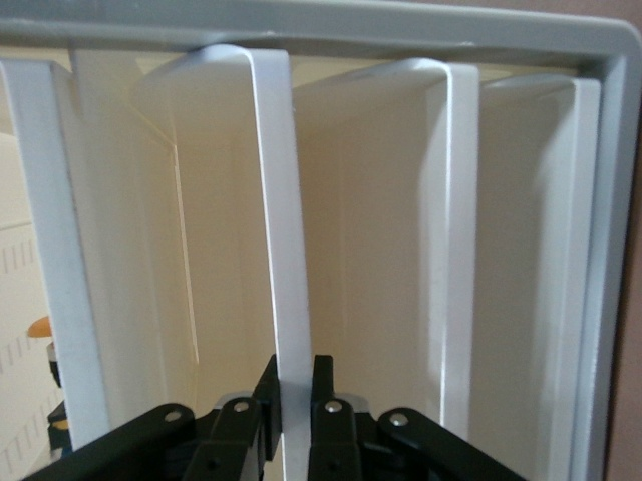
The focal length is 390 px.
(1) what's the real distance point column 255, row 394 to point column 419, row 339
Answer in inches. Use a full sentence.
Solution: The 3D distance between point column 255, row 394 and point column 419, row 339 comes to 3.1 in.
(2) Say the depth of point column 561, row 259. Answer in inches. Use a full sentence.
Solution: Looking through the camera, point column 561, row 259 is about 7.2 in away.
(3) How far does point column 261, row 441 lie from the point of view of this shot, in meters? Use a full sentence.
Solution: The camera is separated from point column 261, row 441 by 0.112 m.
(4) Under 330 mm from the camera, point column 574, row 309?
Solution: Yes
